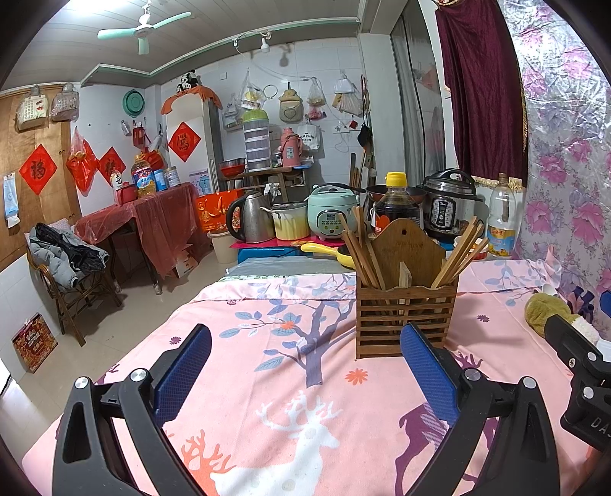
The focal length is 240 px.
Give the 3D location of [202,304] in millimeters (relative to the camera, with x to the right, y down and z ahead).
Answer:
(-252, 108, 522)

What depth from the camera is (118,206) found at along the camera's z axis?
1215mm

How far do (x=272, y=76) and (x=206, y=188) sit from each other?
140.1 centimetres

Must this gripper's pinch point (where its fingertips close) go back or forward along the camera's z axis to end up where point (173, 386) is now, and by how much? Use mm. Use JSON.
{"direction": "back", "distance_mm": 65}

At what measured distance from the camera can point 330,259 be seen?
787mm

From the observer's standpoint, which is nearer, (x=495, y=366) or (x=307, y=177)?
(x=495, y=366)

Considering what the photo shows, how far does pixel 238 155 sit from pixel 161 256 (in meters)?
1.42

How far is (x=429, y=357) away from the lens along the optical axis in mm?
77

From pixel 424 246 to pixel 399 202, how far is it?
77mm

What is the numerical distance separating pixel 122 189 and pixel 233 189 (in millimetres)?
1011

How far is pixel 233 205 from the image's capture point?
0.98 metres

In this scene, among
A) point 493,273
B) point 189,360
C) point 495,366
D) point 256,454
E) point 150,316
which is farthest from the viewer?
point 150,316

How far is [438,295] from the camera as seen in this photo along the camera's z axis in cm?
28.1

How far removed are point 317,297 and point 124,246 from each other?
2.10 meters

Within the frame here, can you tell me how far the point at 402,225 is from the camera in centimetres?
32.2

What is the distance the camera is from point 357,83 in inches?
71.74

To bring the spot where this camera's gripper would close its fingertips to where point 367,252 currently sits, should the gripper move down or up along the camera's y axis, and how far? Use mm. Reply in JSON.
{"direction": "up", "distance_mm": 44}

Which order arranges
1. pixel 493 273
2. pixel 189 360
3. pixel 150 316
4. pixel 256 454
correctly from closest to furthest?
pixel 189 360 < pixel 256 454 < pixel 493 273 < pixel 150 316

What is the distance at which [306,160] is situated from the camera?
2120 millimetres

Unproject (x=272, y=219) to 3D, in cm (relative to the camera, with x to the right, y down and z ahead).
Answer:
(-15.3, -18.2, 102.7)

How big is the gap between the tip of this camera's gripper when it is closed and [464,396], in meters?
0.09

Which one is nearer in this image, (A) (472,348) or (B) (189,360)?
(B) (189,360)

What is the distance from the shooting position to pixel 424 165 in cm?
190.0

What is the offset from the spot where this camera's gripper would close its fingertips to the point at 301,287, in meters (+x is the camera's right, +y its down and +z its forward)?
(-0.012, 0.031, 0.426)

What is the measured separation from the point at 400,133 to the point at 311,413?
2.32 meters

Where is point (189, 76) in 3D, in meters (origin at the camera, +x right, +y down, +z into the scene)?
(-1.241, -1.944, 1.677)
